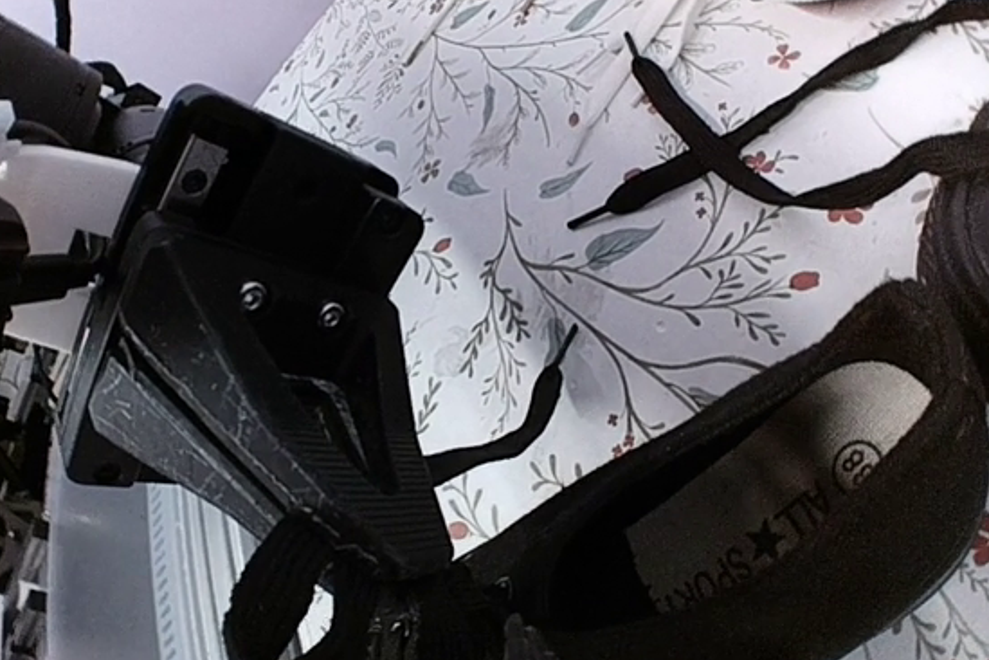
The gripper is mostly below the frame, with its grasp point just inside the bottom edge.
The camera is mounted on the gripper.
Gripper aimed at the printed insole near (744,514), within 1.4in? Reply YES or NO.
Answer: NO.
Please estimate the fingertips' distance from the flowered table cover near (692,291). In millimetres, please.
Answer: 140
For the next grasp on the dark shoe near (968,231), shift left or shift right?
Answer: right
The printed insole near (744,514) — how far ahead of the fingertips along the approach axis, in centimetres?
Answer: 4.0
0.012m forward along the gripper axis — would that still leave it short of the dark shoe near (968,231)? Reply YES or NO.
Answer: YES.
